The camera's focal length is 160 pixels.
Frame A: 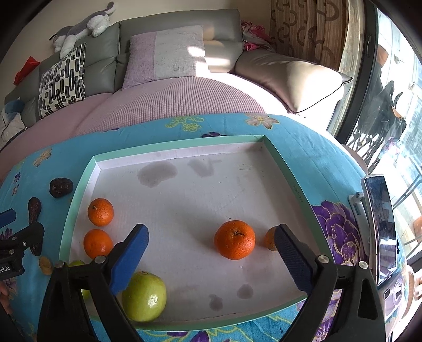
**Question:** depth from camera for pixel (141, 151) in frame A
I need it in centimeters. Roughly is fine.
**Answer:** about 23 cm

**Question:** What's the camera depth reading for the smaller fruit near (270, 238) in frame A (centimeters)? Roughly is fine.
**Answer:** about 15 cm

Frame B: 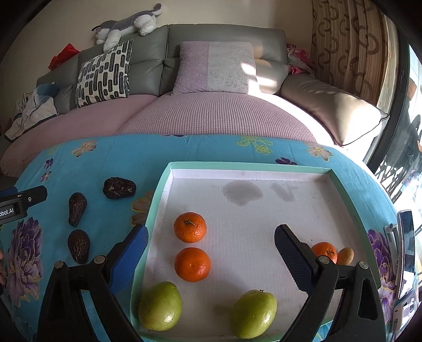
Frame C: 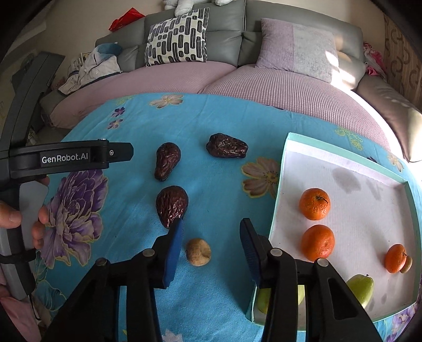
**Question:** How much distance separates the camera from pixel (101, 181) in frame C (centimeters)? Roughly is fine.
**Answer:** about 21 cm

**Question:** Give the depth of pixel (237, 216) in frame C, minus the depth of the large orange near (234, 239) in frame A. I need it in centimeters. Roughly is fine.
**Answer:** 3 cm

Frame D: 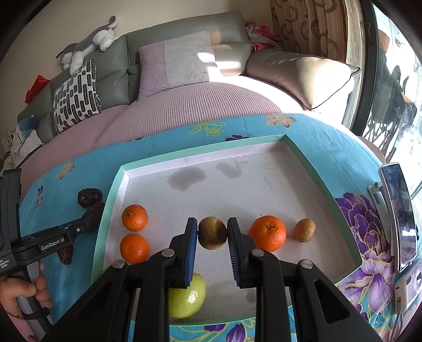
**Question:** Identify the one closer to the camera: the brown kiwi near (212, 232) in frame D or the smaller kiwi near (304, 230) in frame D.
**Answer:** the brown kiwi

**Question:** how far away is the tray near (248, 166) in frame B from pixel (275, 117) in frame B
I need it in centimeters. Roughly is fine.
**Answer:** about 31 cm

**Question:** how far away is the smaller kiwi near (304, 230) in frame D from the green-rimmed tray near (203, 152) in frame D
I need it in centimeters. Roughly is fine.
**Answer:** about 19 cm

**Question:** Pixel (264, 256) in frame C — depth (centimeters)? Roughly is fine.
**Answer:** about 7 cm

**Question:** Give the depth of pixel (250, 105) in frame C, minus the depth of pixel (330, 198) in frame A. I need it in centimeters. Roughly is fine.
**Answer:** 12 cm

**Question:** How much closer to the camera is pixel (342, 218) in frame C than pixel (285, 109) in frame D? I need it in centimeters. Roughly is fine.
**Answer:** 27 cm

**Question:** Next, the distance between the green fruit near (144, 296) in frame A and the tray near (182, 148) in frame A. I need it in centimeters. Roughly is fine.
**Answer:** about 20 cm

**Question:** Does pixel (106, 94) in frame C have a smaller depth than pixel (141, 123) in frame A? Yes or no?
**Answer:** no

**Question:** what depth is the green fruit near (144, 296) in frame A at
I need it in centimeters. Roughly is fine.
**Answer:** about 9 cm

